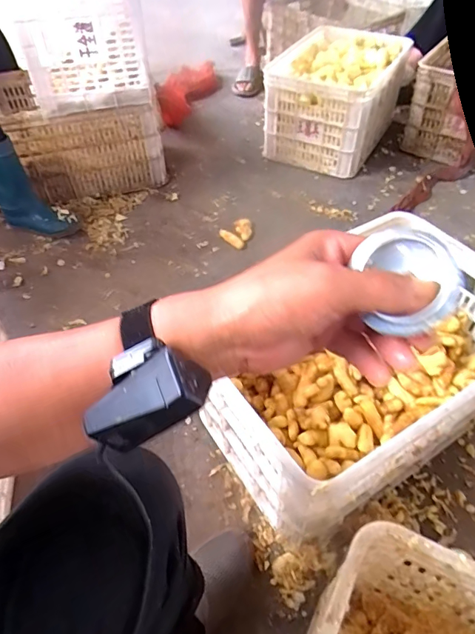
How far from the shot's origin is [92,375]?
0.26 metres

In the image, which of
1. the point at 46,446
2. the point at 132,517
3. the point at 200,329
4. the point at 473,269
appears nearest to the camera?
the point at 200,329

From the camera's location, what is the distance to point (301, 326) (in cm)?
24.0

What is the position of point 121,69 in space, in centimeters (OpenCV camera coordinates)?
(-30.6, -65.2, 115.6)

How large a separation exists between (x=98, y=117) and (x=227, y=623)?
4.073 ft

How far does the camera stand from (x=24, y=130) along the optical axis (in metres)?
1.22

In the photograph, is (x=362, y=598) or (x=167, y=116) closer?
(x=362, y=598)

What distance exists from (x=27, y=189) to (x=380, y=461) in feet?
3.76

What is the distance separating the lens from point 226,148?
157.7 cm

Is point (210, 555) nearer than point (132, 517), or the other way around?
point (132, 517)

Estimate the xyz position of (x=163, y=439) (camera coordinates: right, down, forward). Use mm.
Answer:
(-149, 246, 878)

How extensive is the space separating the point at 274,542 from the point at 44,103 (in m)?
1.14

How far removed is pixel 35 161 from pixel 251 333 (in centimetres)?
128.6

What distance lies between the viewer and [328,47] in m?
1.54

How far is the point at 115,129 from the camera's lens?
50.84 inches

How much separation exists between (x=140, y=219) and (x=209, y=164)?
29.8 cm

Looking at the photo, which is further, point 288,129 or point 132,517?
point 288,129

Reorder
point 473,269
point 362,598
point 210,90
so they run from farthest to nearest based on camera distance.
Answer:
point 210,90 > point 473,269 > point 362,598

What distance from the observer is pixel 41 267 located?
1.21 metres

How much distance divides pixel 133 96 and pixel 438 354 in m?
1.00

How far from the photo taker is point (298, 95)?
4.430 ft

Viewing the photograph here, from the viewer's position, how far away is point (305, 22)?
1.74 meters

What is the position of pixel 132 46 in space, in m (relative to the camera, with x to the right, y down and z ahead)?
(-0.270, -0.693, 1.121)
